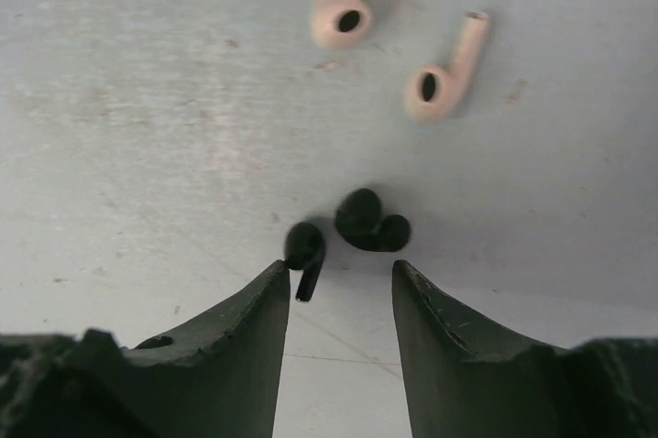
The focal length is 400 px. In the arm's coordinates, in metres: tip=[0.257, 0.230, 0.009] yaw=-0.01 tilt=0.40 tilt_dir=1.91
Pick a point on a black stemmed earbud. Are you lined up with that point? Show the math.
Black stemmed earbud: pixel (305, 249)
Going straight down, the gripper lands at: (340, 260)
Offset right in the picture: about -0.012 m
Offset up in the picture: about 0.010 m
Picture right, in the arm's axes = (cos(yaw), sin(yaw)) = (cos(-0.01), sin(-0.01)) = (1.000, -0.010)
Picture up, in the arm's axes = (-sin(yaw), cos(yaw)) = (0.010, 1.000)
Move = offset right * picture right + offset up * picture up = -0.012 * (1.000, -0.010) + 0.010 * (0.010, 1.000) = (-0.012, 0.010) m
Target = tip + move = (0.257, 0.230) + (-0.012, 0.010) = (0.245, 0.240) m
Distance to move = sqrt((-0.012)^2 + 0.010^2) = 0.016 m
Lined up (within 0.02 m)? 0.016 < 0.02, so yes
